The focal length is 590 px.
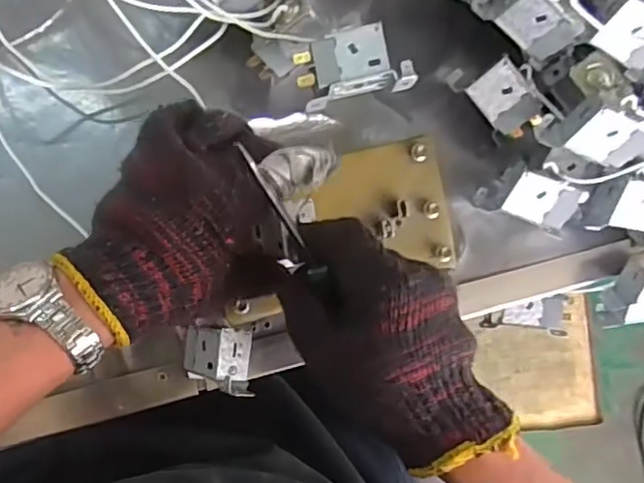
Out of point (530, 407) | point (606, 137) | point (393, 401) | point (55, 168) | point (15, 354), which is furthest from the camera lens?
point (530, 407)

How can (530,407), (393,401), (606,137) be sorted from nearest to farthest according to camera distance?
(393,401), (606,137), (530,407)

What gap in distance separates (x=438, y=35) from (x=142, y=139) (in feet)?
0.858

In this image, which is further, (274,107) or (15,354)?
(274,107)

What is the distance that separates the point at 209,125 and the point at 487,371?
111.1cm

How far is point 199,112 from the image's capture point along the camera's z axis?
1.135 ft

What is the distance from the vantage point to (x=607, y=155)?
1.446 feet

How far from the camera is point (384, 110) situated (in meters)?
0.470

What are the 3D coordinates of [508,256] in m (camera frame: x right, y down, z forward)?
(0.134, 0.015, 0.481)

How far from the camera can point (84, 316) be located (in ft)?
0.922

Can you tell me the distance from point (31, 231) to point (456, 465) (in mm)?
281

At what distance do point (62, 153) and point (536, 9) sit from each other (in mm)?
312

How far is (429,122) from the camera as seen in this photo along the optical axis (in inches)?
19.02

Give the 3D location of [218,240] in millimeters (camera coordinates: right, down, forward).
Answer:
(-57, 0, 314)

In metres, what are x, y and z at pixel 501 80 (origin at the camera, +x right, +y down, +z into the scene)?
(0.116, -0.105, 0.457)

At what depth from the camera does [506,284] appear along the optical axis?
495 millimetres

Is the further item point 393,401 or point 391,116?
point 391,116

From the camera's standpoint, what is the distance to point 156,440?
461 millimetres

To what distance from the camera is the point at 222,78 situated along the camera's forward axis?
0.445 m

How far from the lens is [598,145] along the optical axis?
0.436 metres

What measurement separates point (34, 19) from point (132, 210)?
17.9 cm

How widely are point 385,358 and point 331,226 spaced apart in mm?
72

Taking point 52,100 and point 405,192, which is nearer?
point 52,100
